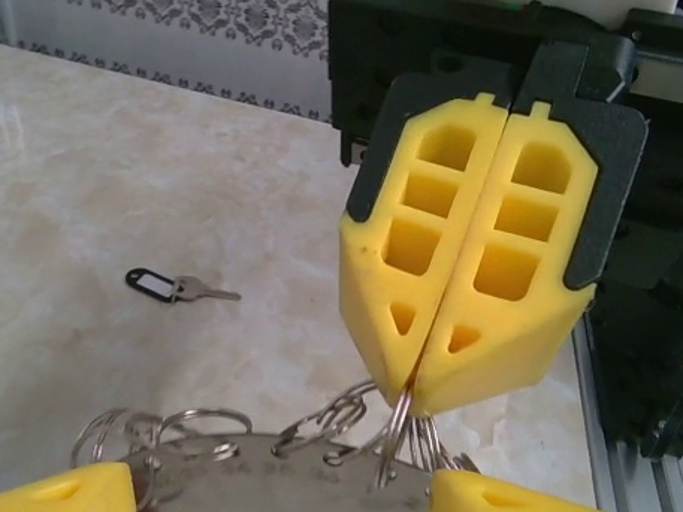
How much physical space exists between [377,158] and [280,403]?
0.288 meters

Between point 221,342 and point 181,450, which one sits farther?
point 221,342

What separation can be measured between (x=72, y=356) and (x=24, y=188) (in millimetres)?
201

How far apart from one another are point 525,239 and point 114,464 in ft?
0.277

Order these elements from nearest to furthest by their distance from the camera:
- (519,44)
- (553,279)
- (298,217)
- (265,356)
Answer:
1. (553,279)
2. (519,44)
3. (265,356)
4. (298,217)

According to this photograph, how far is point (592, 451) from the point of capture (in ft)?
1.346

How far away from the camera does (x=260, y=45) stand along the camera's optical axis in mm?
720

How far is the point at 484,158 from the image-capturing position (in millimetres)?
124

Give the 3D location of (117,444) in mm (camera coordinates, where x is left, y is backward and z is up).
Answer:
(135, -339, -114)

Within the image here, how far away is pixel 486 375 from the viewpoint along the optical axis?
11.8cm

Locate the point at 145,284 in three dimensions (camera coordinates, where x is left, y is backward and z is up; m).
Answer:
(0.150, -0.437, -0.022)

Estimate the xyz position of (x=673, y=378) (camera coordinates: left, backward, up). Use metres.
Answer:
(-0.240, -0.449, -0.090)

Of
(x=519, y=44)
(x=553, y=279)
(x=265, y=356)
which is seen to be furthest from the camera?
(x=265, y=356)

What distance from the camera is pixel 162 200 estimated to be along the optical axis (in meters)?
0.521

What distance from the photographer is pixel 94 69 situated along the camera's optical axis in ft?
2.235

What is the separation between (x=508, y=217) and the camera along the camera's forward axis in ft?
0.403

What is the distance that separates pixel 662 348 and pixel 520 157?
15.25 inches

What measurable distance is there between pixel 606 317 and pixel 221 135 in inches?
15.87

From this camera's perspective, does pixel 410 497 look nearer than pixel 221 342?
Yes

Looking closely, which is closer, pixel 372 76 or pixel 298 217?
pixel 372 76

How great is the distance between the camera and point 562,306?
113mm

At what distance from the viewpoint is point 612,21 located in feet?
0.481

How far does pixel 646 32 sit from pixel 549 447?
1.068ft
